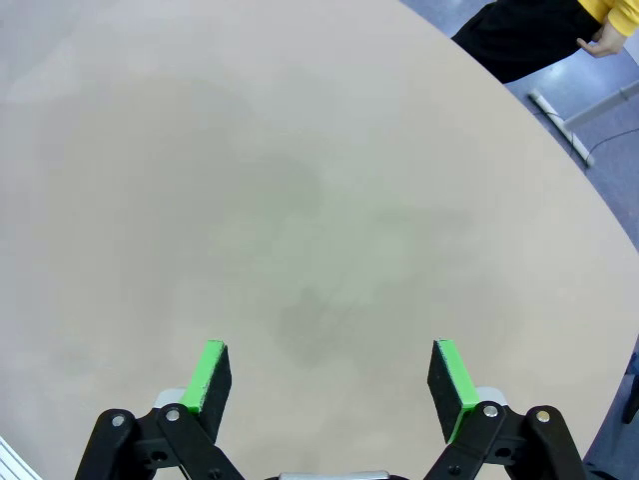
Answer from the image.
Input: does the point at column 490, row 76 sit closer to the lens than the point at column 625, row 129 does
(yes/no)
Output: Yes.
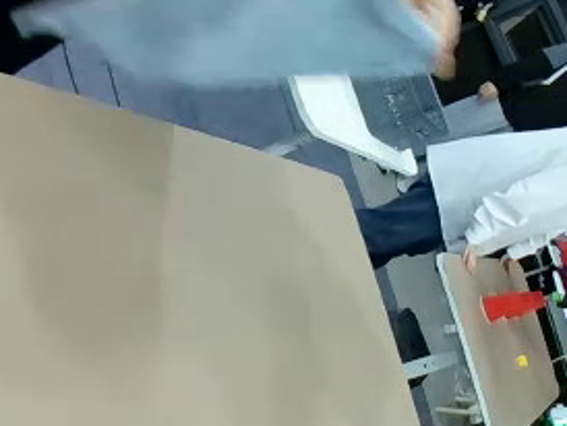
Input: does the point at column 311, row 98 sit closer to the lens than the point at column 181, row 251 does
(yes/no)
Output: No.
